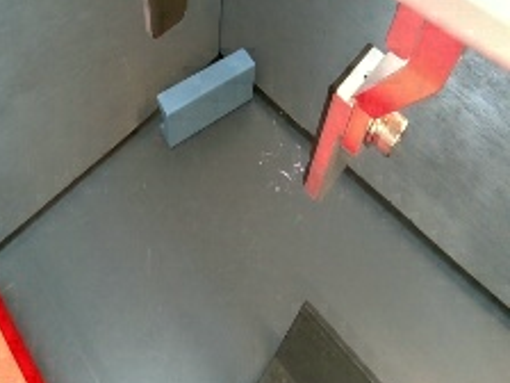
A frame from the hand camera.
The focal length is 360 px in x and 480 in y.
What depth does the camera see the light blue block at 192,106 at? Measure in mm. 341 millimetres
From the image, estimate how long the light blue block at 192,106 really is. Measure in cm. 10.1 centimetres
